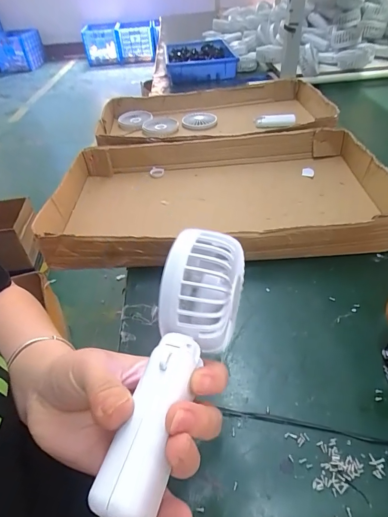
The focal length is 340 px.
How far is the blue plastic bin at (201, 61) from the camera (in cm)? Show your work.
Edge pixels: (166, 64), (238, 58)
Actual size ≈ 25.6 cm
Size in pixels = sqrt((238 - 166)^2 + (64 - 58)^2) = 72 px
Depth = focal length * actual size / size in pixels = 340 * 25.6 / 72 = 120.9 cm
